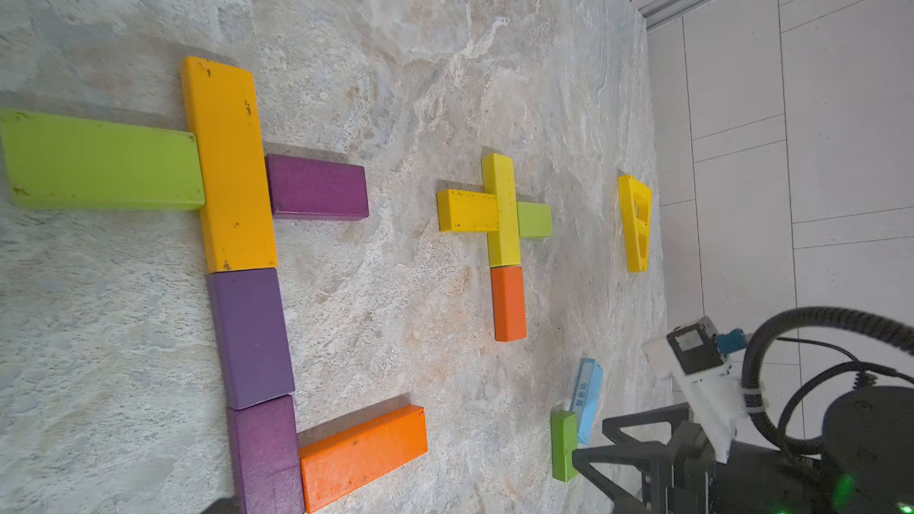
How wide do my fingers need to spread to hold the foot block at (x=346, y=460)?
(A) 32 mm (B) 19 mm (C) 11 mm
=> A
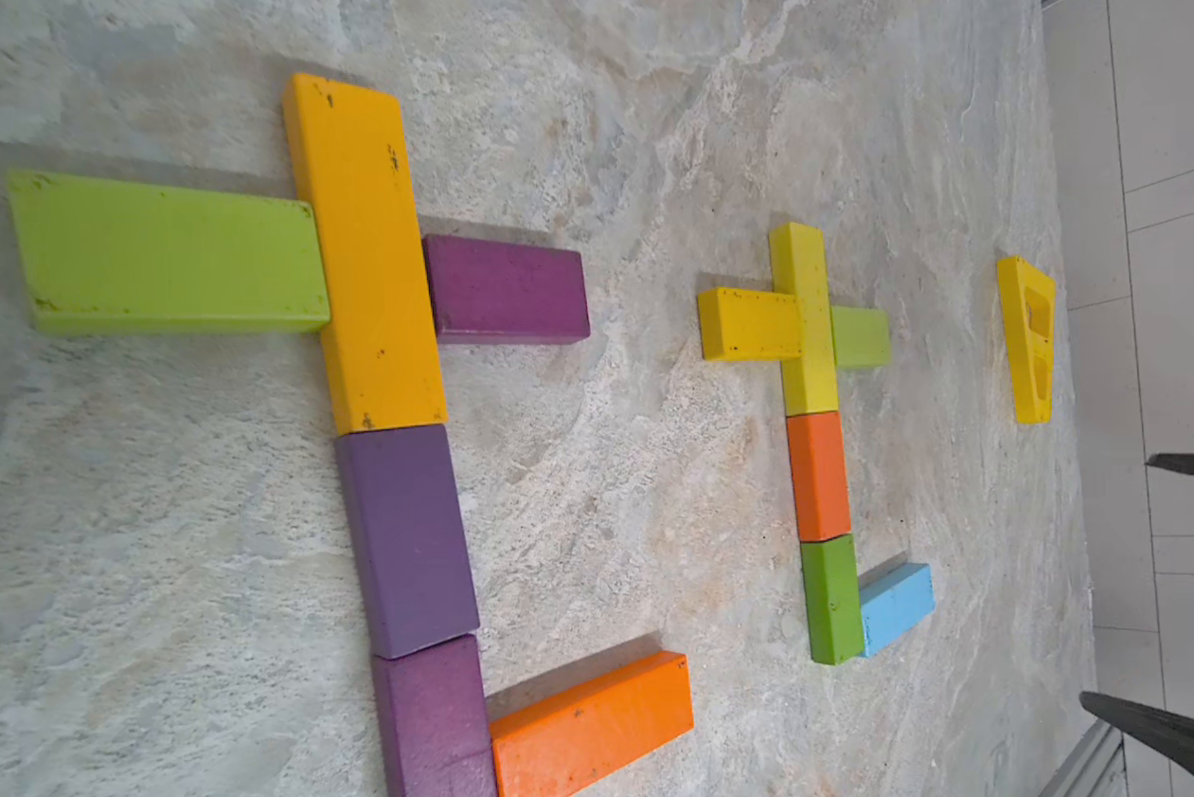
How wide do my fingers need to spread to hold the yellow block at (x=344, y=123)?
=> 27 mm
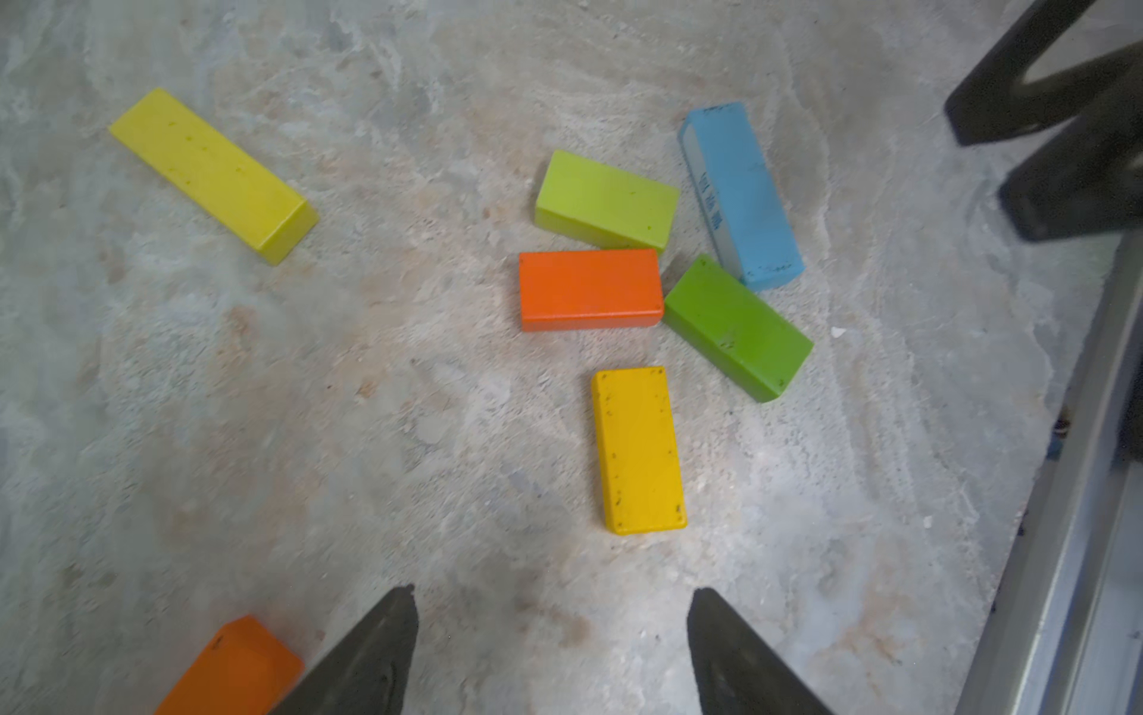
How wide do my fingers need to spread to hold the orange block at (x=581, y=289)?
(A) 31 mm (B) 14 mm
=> A
